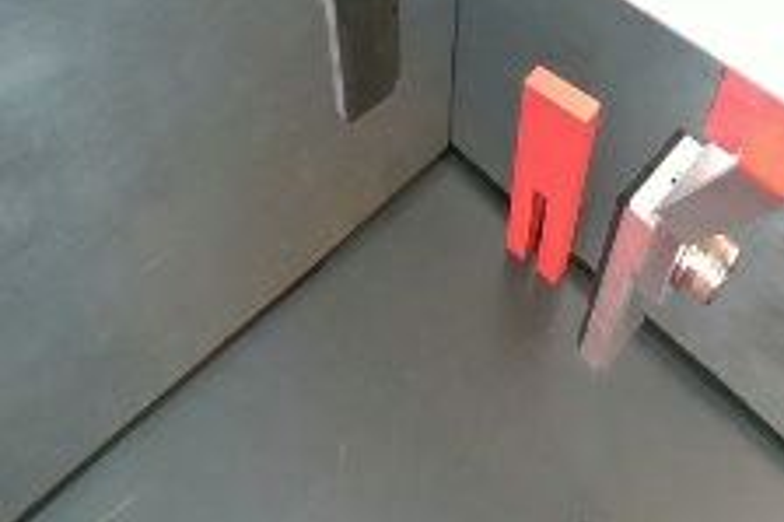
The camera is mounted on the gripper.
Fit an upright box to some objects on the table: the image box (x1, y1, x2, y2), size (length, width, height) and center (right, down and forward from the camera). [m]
1. red wooden block: [508, 67, 602, 284], [0.042, 0.024, 0.101], [0.096, -0.026, 0.326] m

